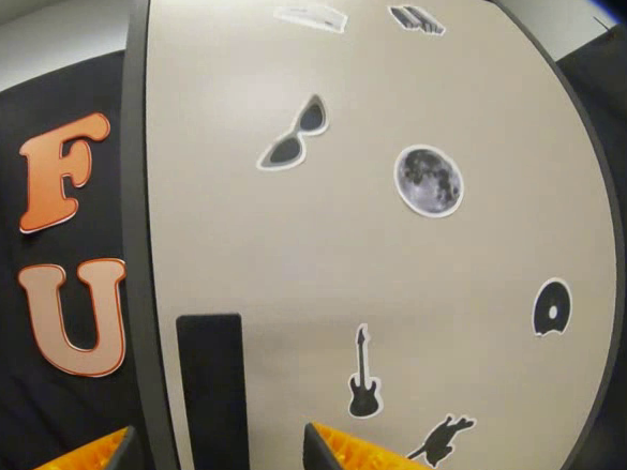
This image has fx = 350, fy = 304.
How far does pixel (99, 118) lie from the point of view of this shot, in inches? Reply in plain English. The estimated depth of pixel (99, 118) from the camera is 27.9 in.
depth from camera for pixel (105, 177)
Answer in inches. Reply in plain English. The depth of pixel (105, 177) is 27.8 in.
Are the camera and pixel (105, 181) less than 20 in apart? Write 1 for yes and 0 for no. 0
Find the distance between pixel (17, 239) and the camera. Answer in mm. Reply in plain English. Pixel (17, 239) sits 647 mm from the camera.
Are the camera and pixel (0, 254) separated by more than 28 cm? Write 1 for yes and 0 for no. 1
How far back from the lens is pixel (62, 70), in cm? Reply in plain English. The camera sees pixel (62, 70) at a depth of 75.0 cm.
